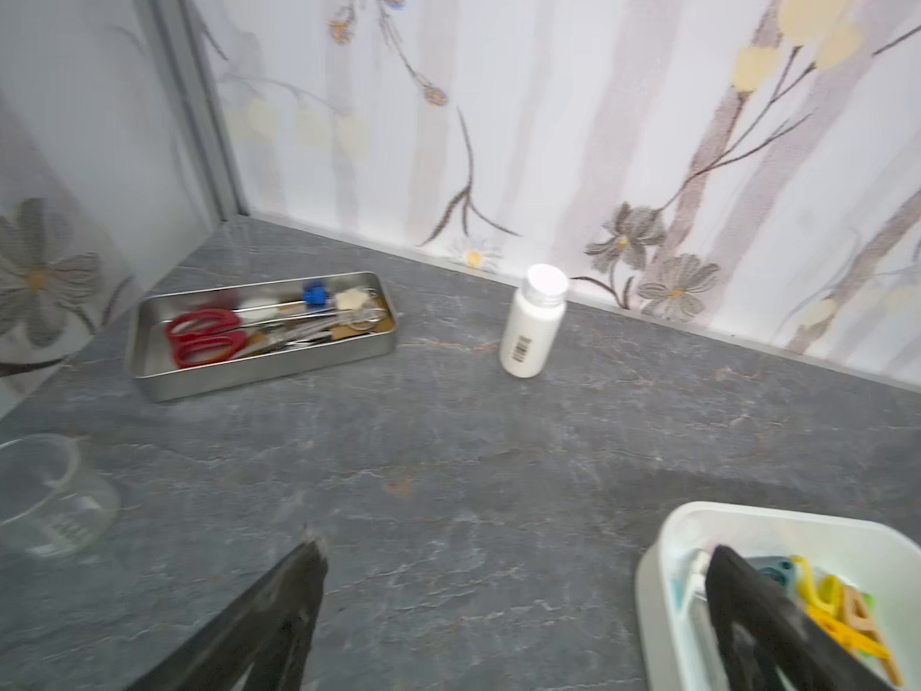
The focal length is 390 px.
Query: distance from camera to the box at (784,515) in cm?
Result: Close to 29.3 cm.
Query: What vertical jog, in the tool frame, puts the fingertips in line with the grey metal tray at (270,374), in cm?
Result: You'd move 8.8 cm down.
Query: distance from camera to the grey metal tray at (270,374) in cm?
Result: Close to 33.7 cm.
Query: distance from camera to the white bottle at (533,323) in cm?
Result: Close to 35.2 cm.
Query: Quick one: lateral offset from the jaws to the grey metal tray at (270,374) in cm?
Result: That's 20.8 cm to the left.
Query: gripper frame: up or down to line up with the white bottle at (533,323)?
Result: The gripper should go down.
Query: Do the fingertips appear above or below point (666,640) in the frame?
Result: The fingertips appear above point (666,640) in the frame.
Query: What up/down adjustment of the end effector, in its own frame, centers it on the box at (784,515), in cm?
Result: It's 15.4 cm down in the gripper's frame.
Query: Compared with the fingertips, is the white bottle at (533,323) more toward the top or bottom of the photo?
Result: The white bottle at (533,323) is nearer the top of the photo than the fingertips.
